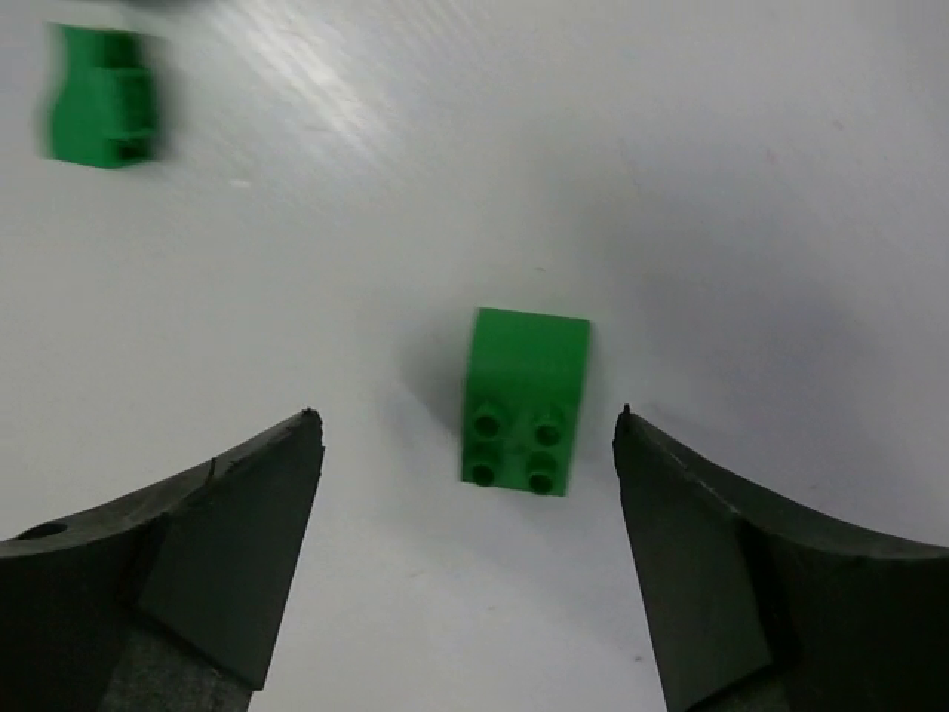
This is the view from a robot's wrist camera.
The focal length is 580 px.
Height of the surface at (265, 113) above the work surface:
0.0 cm
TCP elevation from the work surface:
2.6 cm
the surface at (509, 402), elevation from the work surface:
1.8 cm
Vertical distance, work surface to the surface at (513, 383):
1.7 cm
